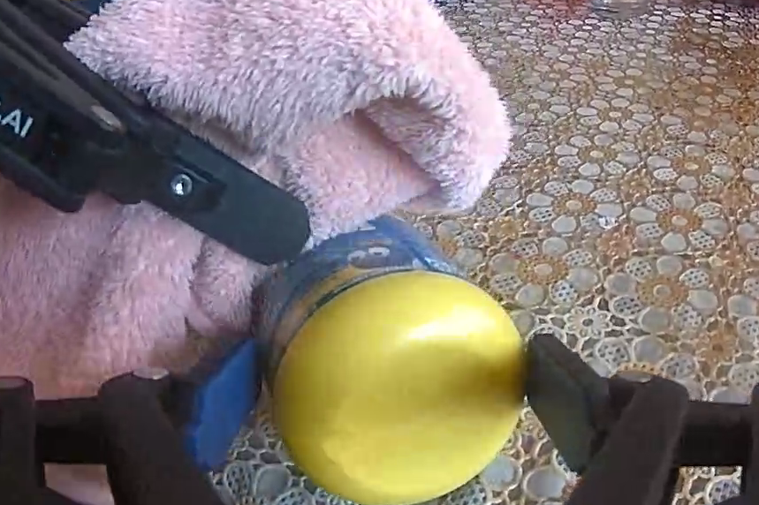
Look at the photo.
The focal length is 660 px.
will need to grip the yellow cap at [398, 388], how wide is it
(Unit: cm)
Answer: Approximately 5.1 cm.
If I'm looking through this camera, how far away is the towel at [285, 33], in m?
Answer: It's about 0.138 m away.
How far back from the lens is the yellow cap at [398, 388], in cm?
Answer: The depth is 12.1 cm.
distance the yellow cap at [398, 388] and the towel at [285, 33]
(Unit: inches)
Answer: approx 3.0 in
